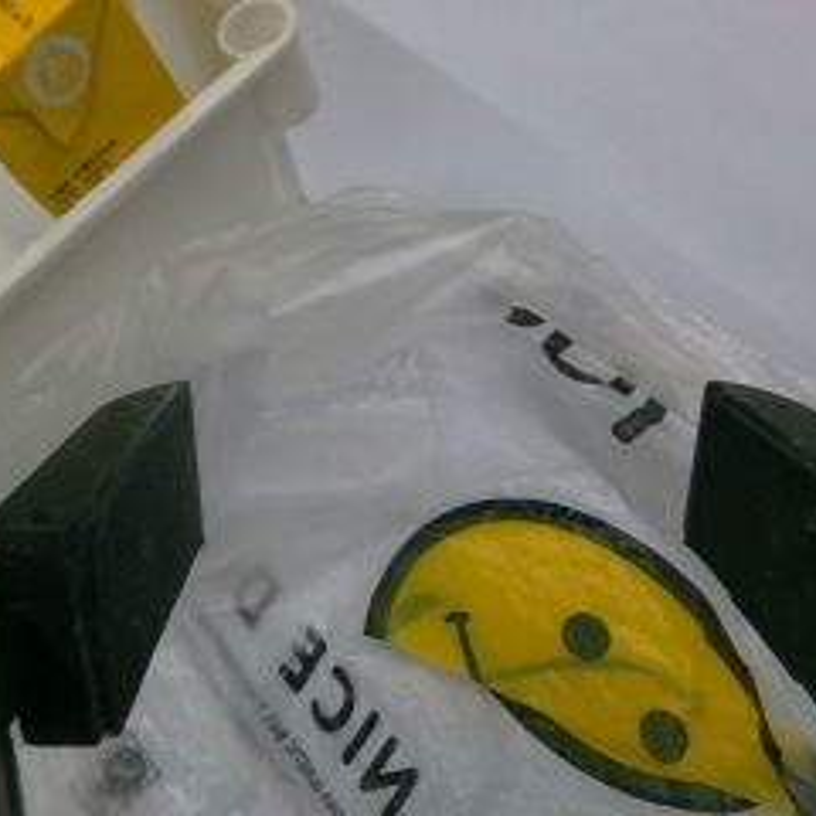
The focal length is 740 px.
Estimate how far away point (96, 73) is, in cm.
15.3
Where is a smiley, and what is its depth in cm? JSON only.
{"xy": [528, 596], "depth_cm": 19.1}
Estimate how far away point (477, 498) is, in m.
0.202
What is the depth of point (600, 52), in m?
0.247
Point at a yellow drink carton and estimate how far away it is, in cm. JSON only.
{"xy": [42, 69], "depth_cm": 14.5}
